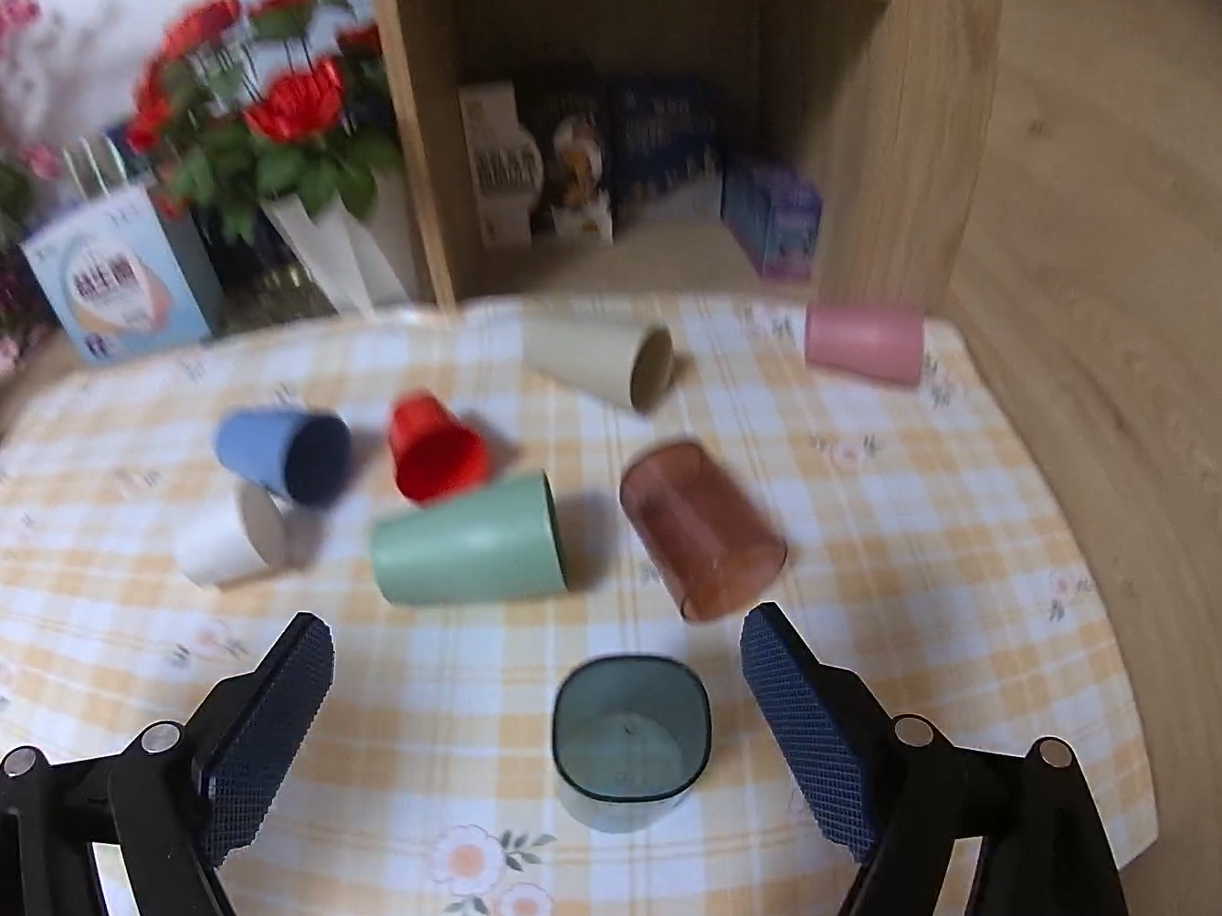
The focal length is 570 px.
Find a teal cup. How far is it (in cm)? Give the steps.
Location: (482, 547)
Endpoints: (457, 496), (473, 602)
Span in pixels = √((473 − 457)² + (602 − 496)²) = 107 px
True span ≈ 6.1 cm
Distance = focal length × true span / span in pixels = 570 × 6.1 / 107 = 32.5 cm
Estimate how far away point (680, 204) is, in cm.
71.8
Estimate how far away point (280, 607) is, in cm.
35.0
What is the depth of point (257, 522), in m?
0.345
